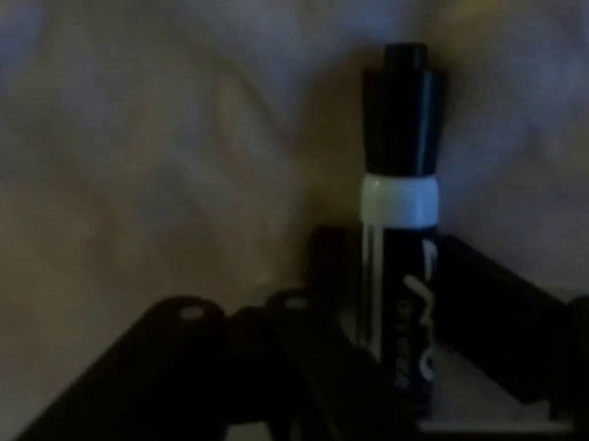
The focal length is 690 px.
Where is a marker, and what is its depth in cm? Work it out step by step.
Pixel: (402, 85)
Edges: (363, 227), (435, 231)
Span in the image = √((435 − 363)² + (231 − 227)²) = 72 px
True span ≈ 1.6 cm
Distance from the camera = focal length × true span / span in the image = 690 × 1.6 / 72 = 15.3 cm
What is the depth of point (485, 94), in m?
0.152
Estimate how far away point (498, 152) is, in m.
0.153
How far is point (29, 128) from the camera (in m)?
0.190
